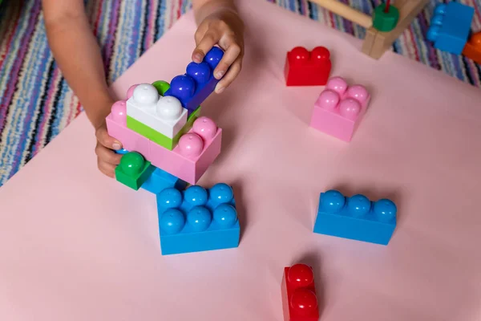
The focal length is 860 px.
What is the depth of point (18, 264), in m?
0.971
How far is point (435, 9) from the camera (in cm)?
133.6
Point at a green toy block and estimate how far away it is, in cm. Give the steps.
Pixel: (159, 135)
Endpoints: (128, 127), (191, 127)
Size in pixels = 191 − 128 = 63 px
Real size ≈ 6.7 cm
Depth = focal length × real size / size in pixels = 860 × 6.7 / 63 = 91.5 cm
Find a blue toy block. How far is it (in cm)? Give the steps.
Pixel: (356, 217)
Endpoints: (317, 211), (395, 224)
Size in pixels = √((395 − 317)² + (224 − 211)²) = 79 px
Real size ≈ 9.1 cm
Depth = focal length × real size / size in pixels = 860 × 9.1 / 79 = 99.1 cm
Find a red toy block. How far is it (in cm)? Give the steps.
Pixel: (307, 67)
Endpoints: (284, 72), (330, 61)
Size in pixels = √((330 − 284)² + (72 − 61)²) = 47 px
Real size ≈ 6.5 cm
Depth = focal length × real size / size in pixels = 860 × 6.5 / 47 = 118.9 cm
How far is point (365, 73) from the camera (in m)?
1.223
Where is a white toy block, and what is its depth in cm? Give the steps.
Pixel: (156, 110)
Endpoints: (131, 96), (183, 125)
Size in pixels = √((183 − 131)² + (125 − 96)²) = 60 px
Real size ≈ 6.3 cm
Depth = focal length × real size / size in pixels = 860 × 6.3 / 60 = 90.3 cm
